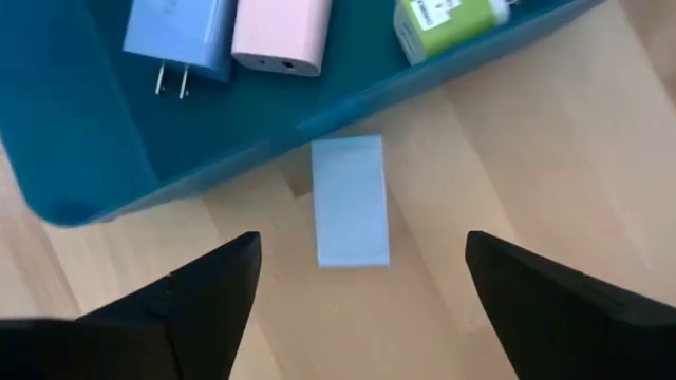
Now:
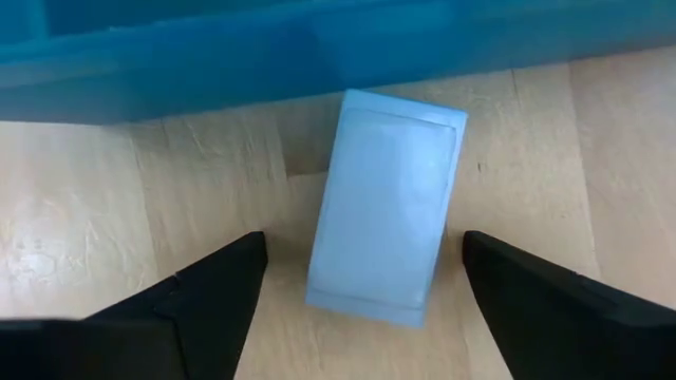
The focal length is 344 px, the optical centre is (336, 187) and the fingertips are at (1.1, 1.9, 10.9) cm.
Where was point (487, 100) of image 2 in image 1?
[399, 120]
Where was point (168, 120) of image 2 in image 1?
[221, 185]
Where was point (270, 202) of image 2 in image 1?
[289, 215]
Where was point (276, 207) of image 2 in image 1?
[293, 218]
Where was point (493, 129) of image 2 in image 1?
[408, 137]
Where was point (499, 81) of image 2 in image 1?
[404, 108]
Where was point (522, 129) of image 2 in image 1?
[425, 131]
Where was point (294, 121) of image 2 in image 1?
[290, 166]
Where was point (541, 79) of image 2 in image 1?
[429, 99]
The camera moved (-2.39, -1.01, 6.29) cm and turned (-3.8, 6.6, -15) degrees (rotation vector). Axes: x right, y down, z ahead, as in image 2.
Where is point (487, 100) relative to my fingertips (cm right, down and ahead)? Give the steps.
In image 1: (399, 120)
Lens distortion: small
Corrected for the turn = (399, 120) rotated by (3.8, -6.6, 15) degrees = (378, 111)
Disparity in x = 378 − 487 = -109 px
Pixels from centre = 378 − 336 = 42 px
Depth = (focal length × move right − pixels from centre × move ahead) / disparity = (344 × (-2.39) − 42 × 6.29) / (-109) = (-822.16 − 264.18) / (-109) = -1086.34 / (-109) = 10.0 cm
Right of the camera = (x − centre x) × depth / focal length = (487 − 336) × 10.0 / 344 = 4.4 cm
Down from the camera = (y − centre y) × depth / focal length = (100 − 187) × 10.0 / 344 = -2.5 cm
From the fingertips = (right, down, depth) − fingertips = (4.4, -2.5, 10.0) − (1.1, 1.9, 10.9) = (3.3, -4.4, -0.9) cm
Would closing now pinch that exact spot? no
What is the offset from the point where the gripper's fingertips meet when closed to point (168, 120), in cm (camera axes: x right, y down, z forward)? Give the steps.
In image 1: (221, 185)
Lens distortion: small, but there's too little parallax to triangulate reliably
Estimated depth ≈ 9.9 cm
Right of the camera = (x − centre x) × depth / focal length = (168 − 336) × 9.9 / 344 = -4.8 cm
Down from the camera = (y − centre y) × depth / focal length = (120 − 187) × 9.9 / 344 = -1.9 cm
From the fingertips = (right, down, depth) − fingertips = (-4.8, -1.9, 9.9) − (1.1, 1.9, 10.9) = (-5.9, -3.8, -1.0) cm
Would closing now pinch that exact spot? no
